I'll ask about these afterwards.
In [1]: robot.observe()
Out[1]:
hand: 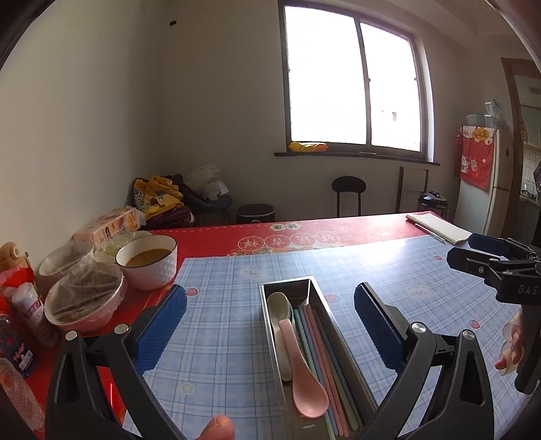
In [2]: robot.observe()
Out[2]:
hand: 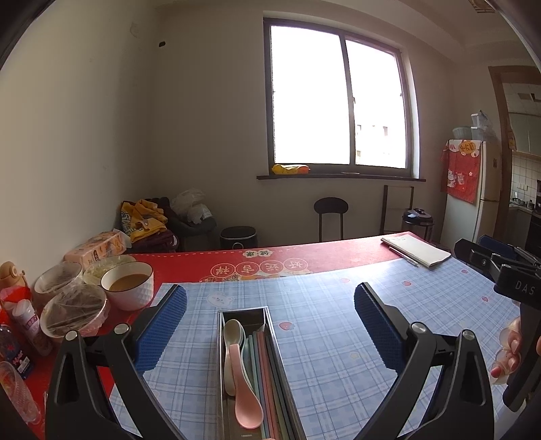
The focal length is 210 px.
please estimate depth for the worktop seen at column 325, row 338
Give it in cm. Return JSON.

{"answer_cm": 33.5}

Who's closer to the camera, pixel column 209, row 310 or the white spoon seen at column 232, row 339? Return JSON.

{"answer": "white spoon seen at column 232, row 339"}

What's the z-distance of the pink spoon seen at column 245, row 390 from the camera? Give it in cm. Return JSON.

{"answer_cm": 22.3}

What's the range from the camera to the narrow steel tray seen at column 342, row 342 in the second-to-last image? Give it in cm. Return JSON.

{"answer_cm": 22.0}

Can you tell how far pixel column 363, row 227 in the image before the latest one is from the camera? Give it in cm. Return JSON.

{"answer_cm": 64.2}

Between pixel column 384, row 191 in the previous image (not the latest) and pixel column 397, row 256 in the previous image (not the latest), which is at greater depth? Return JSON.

{"answer": "pixel column 384, row 191 in the previous image (not the latest)"}

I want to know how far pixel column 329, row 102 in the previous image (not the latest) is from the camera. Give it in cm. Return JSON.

{"answer_cm": 133.3}

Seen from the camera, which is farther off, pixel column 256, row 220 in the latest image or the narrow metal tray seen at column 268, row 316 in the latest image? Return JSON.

{"answer": "pixel column 256, row 220 in the latest image"}

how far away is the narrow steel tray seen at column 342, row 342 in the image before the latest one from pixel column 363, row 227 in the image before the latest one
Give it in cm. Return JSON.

{"answer_cm": 49.6}

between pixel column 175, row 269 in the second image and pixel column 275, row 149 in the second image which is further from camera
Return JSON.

{"answer": "pixel column 275, row 149 in the second image"}

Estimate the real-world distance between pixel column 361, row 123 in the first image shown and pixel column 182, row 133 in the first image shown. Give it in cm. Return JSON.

{"answer_cm": 135.1}

